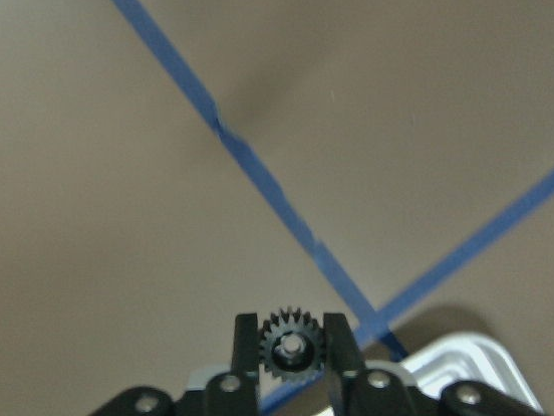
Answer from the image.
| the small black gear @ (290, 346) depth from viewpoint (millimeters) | 140 |
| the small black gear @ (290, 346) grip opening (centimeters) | 1.8 |
